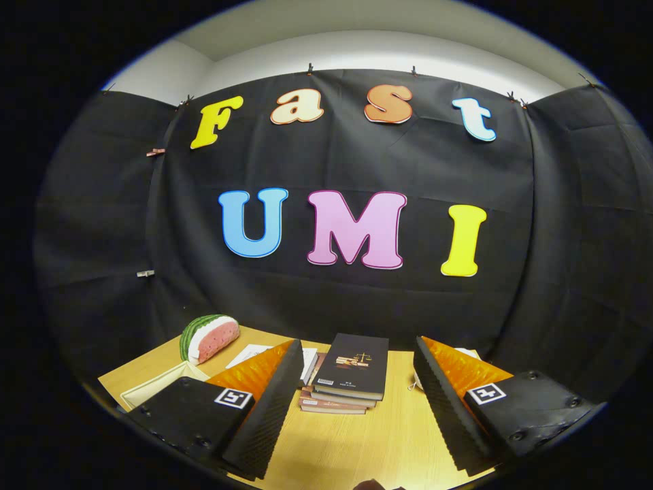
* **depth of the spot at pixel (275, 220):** 85.8cm
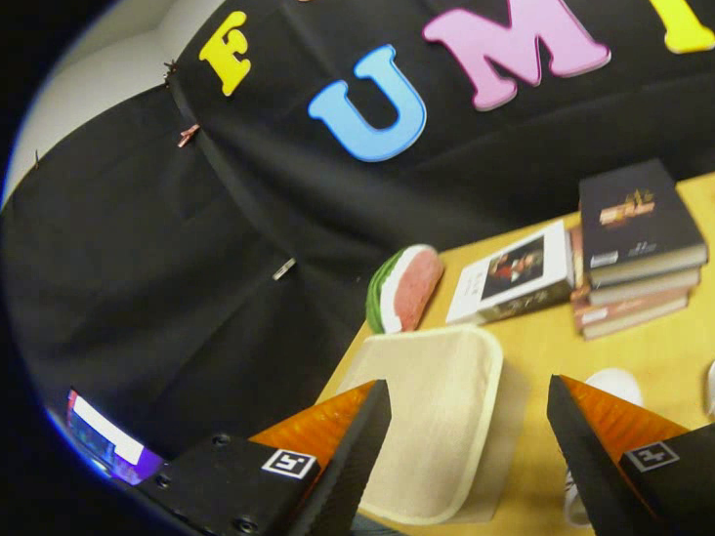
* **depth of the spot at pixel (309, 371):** 114.0cm
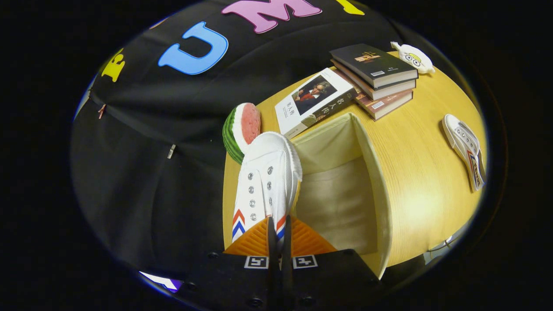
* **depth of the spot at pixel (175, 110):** 63.9cm
